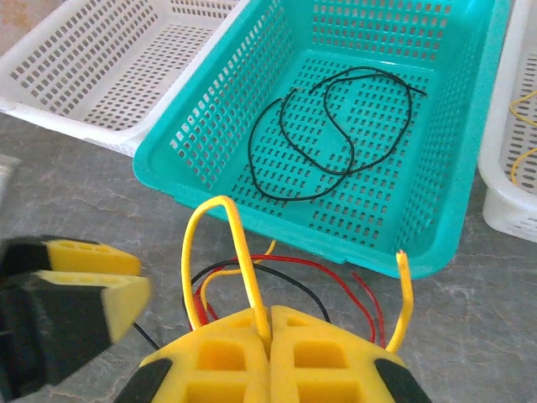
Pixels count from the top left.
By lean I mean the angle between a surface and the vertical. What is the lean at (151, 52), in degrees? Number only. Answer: 89
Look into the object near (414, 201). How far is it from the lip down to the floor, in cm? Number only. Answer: 10.5
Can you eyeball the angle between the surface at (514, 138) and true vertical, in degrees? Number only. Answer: 87
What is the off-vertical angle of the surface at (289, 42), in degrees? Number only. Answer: 12
